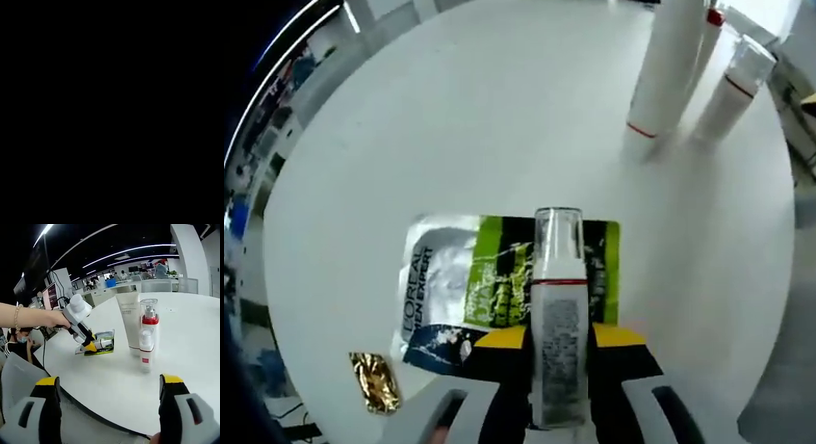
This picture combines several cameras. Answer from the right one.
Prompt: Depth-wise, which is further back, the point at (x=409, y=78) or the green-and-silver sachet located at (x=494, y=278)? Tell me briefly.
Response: The point at (x=409, y=78), by depth.

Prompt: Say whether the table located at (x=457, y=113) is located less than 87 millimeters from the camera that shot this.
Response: no

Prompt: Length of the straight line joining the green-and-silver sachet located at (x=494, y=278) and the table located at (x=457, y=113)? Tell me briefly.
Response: Close to 177 millimeters.

